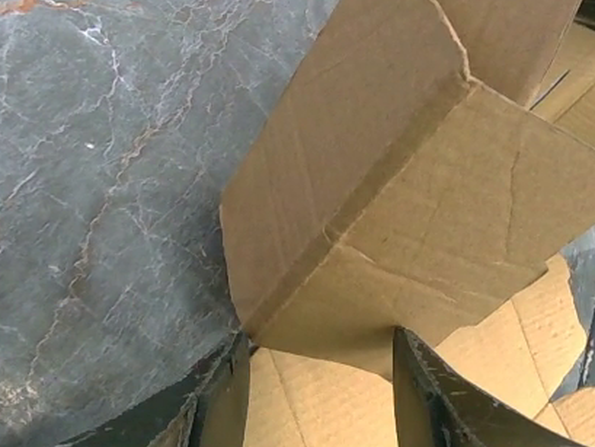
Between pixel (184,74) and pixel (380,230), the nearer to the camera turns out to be pixel (380,230).
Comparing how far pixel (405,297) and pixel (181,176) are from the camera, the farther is pixel (181,176).
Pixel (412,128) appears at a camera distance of 4.1 inches.
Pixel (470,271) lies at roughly 5.1 inches from the camera.
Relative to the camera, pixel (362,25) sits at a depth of 5.0 inches.
